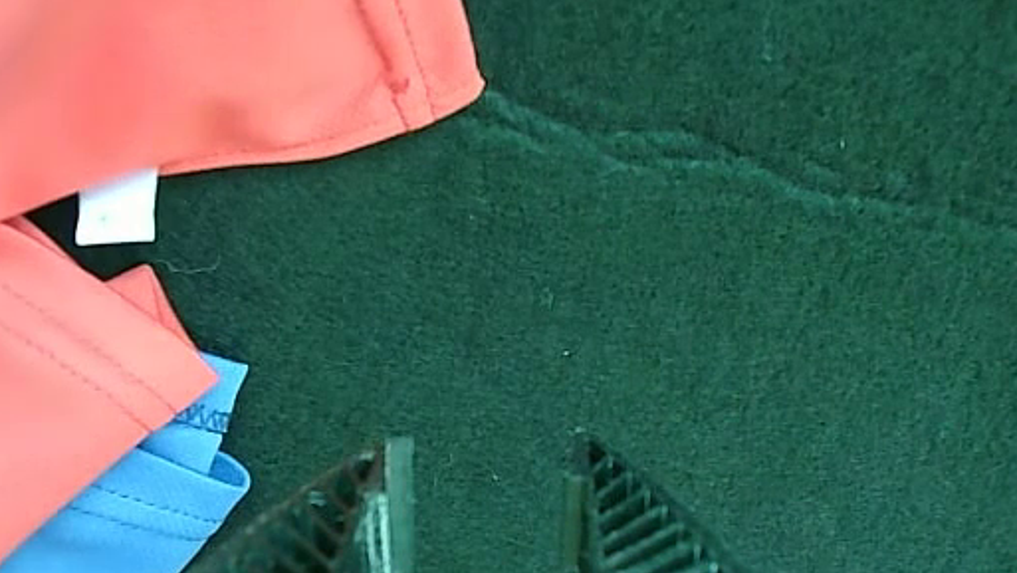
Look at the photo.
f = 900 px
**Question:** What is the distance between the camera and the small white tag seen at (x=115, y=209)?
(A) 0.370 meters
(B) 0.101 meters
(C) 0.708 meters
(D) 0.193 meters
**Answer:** D

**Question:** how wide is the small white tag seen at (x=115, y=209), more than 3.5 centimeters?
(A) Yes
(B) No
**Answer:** B

